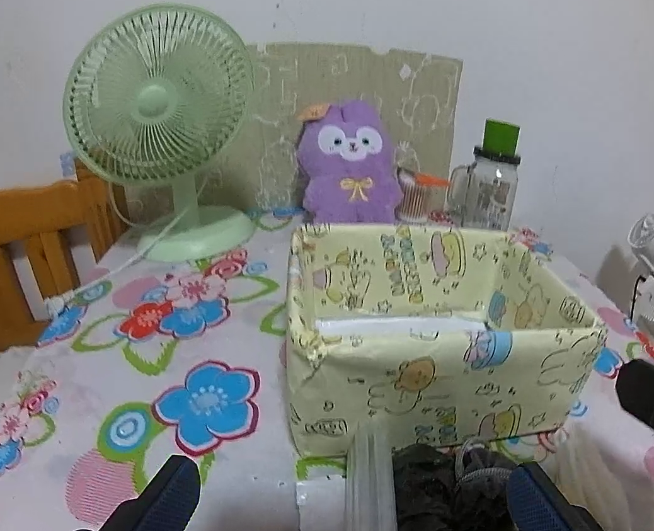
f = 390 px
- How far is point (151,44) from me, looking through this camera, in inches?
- 13.1 inches
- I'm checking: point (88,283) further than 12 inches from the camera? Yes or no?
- yes
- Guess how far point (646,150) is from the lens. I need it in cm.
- 63.3 centimetres
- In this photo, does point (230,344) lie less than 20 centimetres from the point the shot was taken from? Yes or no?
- no
